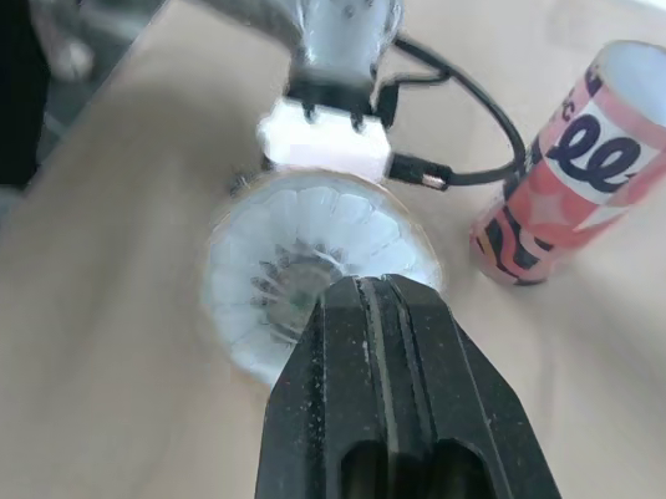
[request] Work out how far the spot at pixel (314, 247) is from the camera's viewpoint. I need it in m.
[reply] Estimated at 0.203 metres.
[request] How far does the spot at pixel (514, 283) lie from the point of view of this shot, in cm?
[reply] Somewhere near 32.8 centimetres.
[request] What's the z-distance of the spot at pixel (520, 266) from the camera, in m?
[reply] Somewhere near 0.316 metres.
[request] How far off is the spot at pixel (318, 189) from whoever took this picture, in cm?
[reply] It's 19.6 centimetres away.
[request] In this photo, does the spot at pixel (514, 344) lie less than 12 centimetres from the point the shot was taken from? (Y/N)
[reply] N
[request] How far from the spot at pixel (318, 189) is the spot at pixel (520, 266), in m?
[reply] 0.179 metres or so.
